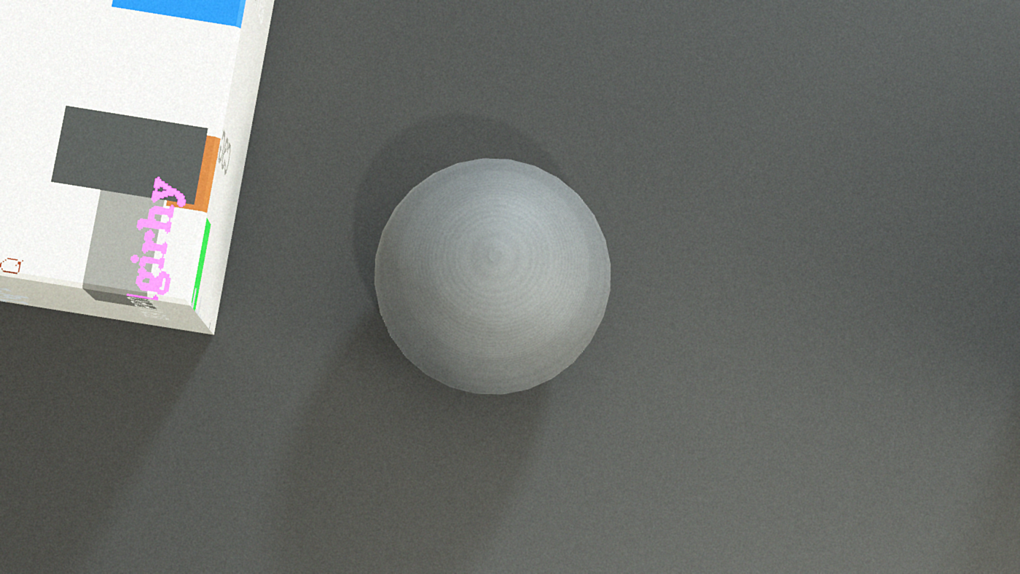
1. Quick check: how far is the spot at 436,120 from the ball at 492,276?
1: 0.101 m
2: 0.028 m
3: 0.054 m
3: 0.054 m
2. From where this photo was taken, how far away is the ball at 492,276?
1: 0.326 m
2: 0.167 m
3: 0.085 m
1: 0.326 m
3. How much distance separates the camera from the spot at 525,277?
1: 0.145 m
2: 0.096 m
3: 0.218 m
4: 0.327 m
4: 0.327 m
